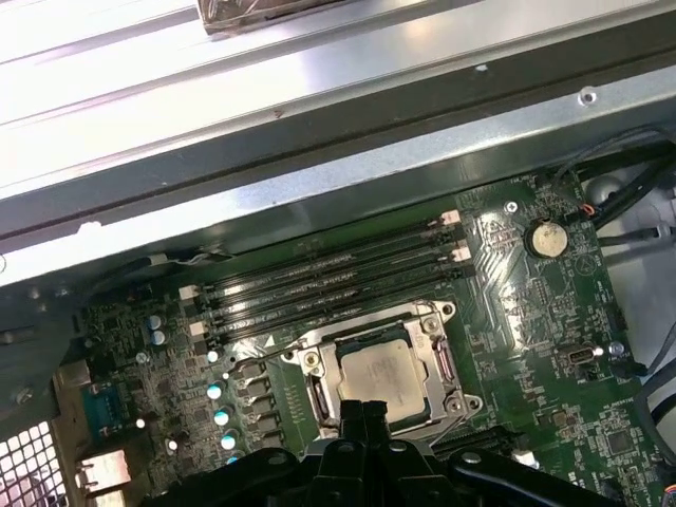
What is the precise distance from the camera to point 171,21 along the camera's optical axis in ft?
0.888

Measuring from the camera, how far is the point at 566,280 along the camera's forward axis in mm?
240

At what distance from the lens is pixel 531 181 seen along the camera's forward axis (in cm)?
24.2

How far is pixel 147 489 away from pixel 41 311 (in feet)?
0.400

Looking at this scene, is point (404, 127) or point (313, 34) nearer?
point (404, 127)

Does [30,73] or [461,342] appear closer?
[461,342]

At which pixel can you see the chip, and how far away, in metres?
(380,374), 0.231 metres

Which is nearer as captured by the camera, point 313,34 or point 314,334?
point 314,334

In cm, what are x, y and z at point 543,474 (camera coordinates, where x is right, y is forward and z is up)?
(4.9, 9.8, -5.1)

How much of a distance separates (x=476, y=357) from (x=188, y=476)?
0.582 ft

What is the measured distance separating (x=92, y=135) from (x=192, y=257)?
126 mm

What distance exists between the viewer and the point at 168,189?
0.303ft

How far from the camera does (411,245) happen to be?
0.783 ft

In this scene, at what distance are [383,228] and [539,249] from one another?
88mm

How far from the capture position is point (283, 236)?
0.237m

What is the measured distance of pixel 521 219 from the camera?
0.792 feet

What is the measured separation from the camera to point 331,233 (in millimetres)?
241

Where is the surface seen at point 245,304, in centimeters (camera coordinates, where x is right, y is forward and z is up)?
(-5.1, 23.9, -2.6)
